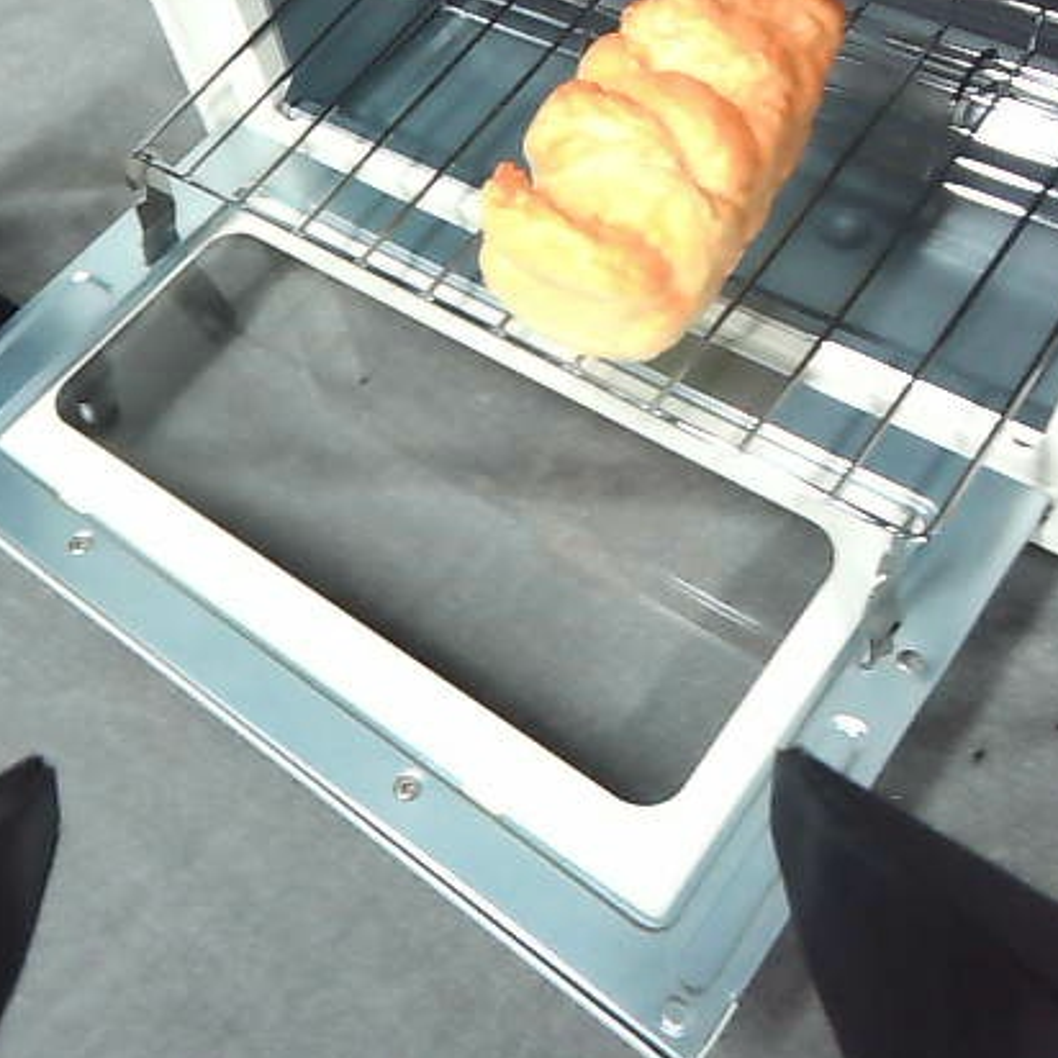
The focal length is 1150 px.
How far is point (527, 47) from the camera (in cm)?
42.1
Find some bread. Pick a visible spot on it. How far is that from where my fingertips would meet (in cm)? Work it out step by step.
Where the fingertips would meet: pixel (422, 790), depth ≈ 12.3 cm
Bread: pixel (663, 150), depth ≈ 26.5 cm
Forward = object depth - fingertip depth = 26.5 - 12.3 = 14.2 cm
Right of the fingertips ≈ 5.6 cm
Down from the fingertips ≈ -11.2 cm
Straight-line distance = √(forward² + right² + down²) = √(14.2² + 5.6² + (-11.2)²) = 18.9 cm
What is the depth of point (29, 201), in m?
0.46
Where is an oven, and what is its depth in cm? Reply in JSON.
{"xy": [522, 591], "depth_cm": 33.9}
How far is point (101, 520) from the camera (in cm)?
35.0
